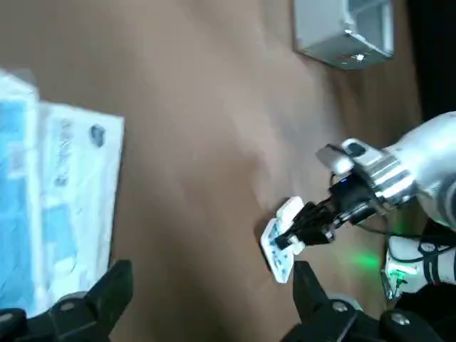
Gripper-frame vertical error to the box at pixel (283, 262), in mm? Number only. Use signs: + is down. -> 169
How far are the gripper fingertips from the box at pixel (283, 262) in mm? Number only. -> 420
